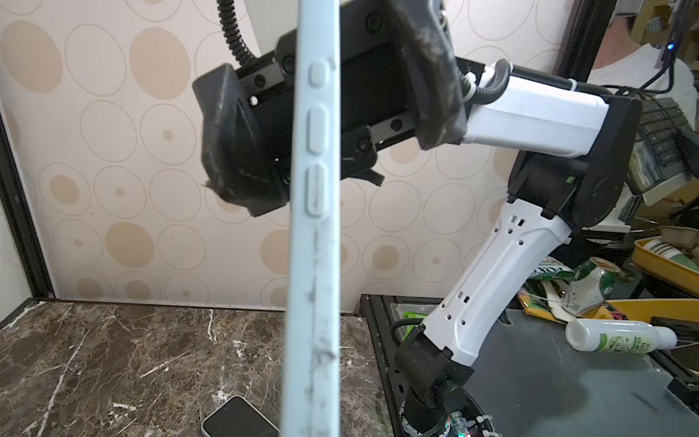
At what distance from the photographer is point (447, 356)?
0.43 meters

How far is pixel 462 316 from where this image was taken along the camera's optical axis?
44.1 centimetres

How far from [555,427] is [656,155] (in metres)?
0.48

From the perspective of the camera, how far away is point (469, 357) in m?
0.44

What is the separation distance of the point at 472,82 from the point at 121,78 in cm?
59.4

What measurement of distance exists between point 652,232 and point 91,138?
1725 mm

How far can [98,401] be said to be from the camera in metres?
0.46

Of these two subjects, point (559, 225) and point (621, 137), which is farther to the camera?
point (559, 225)

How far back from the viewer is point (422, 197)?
29.16 inches

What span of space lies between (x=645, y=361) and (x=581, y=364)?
133 mm

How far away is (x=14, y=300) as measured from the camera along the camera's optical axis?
2.055 feet

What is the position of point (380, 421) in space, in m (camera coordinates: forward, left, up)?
(0.518, -0.044, -0.287)

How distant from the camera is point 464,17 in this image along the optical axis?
639mm

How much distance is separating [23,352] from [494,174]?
3.011 ft

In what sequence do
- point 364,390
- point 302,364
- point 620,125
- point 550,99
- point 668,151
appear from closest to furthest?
point 302,364 → point 550,99 → point 620,125 → point 364,390 → point 668,151

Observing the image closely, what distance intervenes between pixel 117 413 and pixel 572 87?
678mm

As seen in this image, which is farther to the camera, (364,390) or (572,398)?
(572,398)

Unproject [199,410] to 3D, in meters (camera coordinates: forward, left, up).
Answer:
(0.483, 0.228, -0.271)

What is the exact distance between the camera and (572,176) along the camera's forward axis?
1.337 ft

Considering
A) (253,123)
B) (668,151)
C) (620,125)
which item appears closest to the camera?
(253,123)

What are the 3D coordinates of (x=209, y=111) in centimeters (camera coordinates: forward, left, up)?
(12.6, 5.2, 3.7)

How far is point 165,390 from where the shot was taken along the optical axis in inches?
19.72

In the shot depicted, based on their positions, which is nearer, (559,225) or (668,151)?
(559,225)
